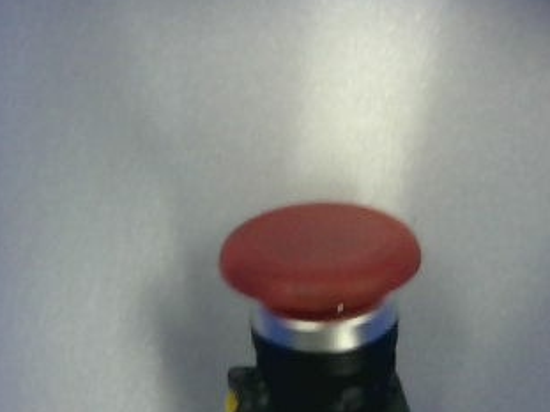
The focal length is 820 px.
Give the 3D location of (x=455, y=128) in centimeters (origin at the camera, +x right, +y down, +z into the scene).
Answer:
(3.8, -1.6, 17.3)

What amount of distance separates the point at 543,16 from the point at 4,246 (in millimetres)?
124

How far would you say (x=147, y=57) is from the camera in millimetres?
168

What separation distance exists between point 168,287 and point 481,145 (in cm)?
7.5

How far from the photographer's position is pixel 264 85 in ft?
0.559

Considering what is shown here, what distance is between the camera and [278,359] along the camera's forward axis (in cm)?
15.9

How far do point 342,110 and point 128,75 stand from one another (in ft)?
0.147

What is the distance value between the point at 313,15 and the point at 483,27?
0.114 ft

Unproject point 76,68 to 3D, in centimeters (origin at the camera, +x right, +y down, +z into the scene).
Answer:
(-4.1, -2.8, 16.8)

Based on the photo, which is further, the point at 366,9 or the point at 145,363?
the point at 145,363

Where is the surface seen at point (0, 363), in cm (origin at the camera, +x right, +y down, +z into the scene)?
(-6.3, 3.6, 18.9)

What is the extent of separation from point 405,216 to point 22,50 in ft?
0.287

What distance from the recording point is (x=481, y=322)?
0.187m

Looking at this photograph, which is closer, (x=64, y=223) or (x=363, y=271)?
(x=363, y=271)

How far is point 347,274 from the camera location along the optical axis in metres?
0.154

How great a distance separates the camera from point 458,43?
0.168 metres

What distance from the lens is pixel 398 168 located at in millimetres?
176

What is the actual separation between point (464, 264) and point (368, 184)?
0.094 feet

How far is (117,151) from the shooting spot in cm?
17.4

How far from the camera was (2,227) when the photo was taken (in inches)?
7.02
